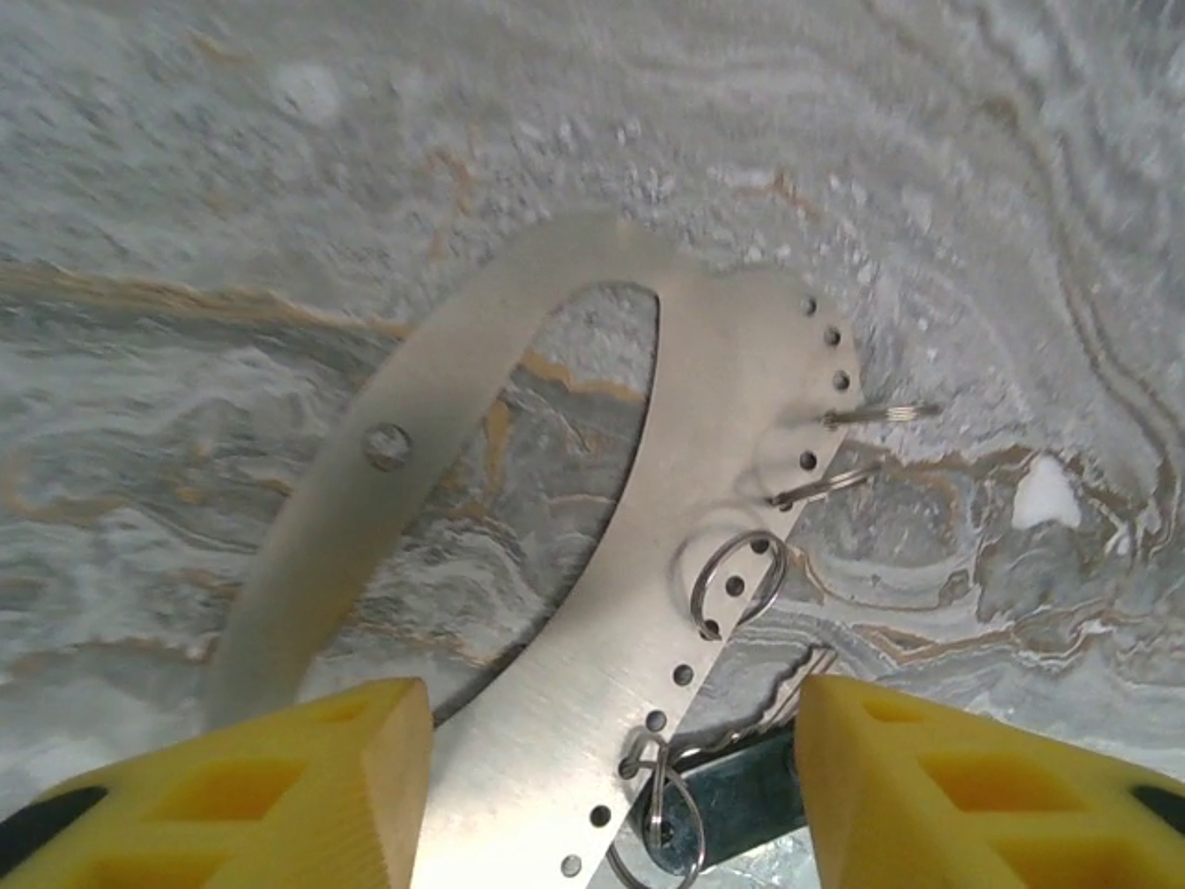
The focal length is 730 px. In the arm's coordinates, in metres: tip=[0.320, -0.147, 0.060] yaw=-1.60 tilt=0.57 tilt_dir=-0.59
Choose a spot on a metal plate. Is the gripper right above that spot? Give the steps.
Metal plate: at (750, 352)
Where the gripper would land: (534, 641)
Error right in the image ≈ 0.044 m
Error up in the image ≈ 0.055 m
Image right, in the arm's axes = (cos(yaw), sin(yaw)) = (cos(-1.60), sin(-1.60)) = (-0.029, -1.000)
Image up, in the arm's axes = (-sin(yaw), cos(yaw)) = (1.000, -0.029)
Move = error right × image right + error up × image up = 0.044 × (-0.029, -1.000) + 0.055 × (1.000, -0.029) = (0.054, -0.046) m
Goal = tip + move = (0.320, -0.147) + (0.054, -0.046) = (0.374, -0.193) m
Distance to move = √(0.054² + (-0.046)²) = 0.071 m
Lined up (within 0.02 m)? 0.071 ≥ 0.02, so no
